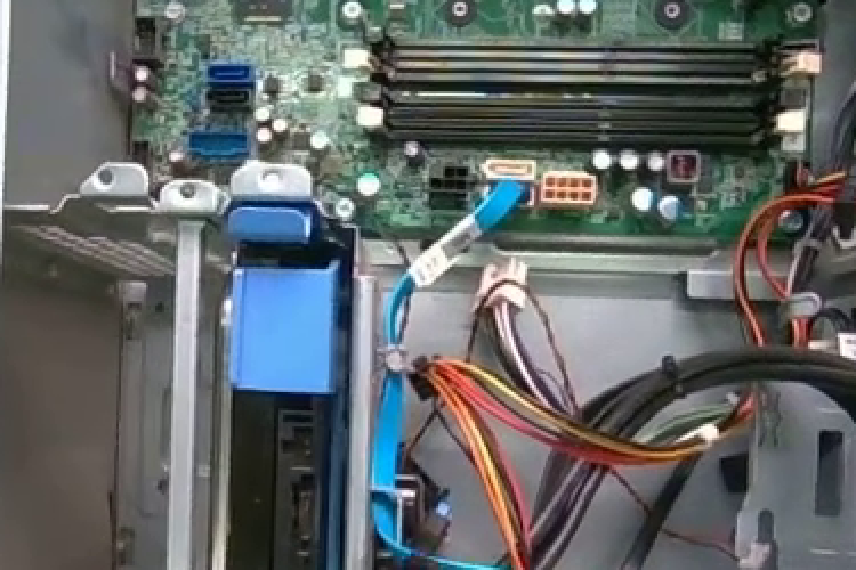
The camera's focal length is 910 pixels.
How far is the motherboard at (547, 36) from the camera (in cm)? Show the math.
Physical size ≈ 24.1 cm
Edge pixels: (135, 36), (813, 36)
Size in pixels = 813 - 135 = 678 px
Distance = focal length · physical size / size in pixels = 910 · 24.1 / 678 = 32.3 cm
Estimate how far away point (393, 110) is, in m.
0.321
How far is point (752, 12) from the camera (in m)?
0.315
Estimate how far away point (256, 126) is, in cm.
33.1
